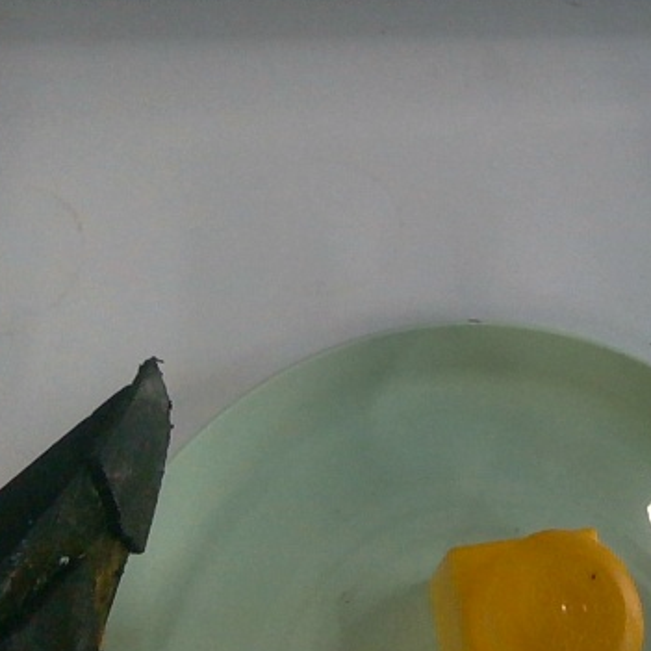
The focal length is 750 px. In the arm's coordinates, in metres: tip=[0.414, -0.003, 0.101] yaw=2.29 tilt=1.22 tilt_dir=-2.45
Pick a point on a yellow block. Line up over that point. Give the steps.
Yellow block: pixel (536, 627)
Where the gripper would land: (419, 597)
Error right in the image ≈ 0.016 m
Error up in the image ≈ -0.017 m
Image right, in the arm's axes = (cos(yaw), sin(yaw)) = (cos(2.29), sin(2.29)) = (-0.659, 0.752)
Image up, in the arm's axes = (-sin(yaw), cos(yaw)) = (-0.752, -0.659)
Move = error right × image right + error up × image up = 0.016 × (-0.659, 0.752) + (-0.017) × (-0.752, -0.659) = (0.002, 0.023) m
New position = tip + move = (0.414, -0.003) + (0.002, 0.023) = (0.416, 0.020) m
Length of the move = √(0.002² + 0.023²) = 0.023 m
Lined up before moving (within 0.02 m)? 0.023 ≥ 0.02, so no
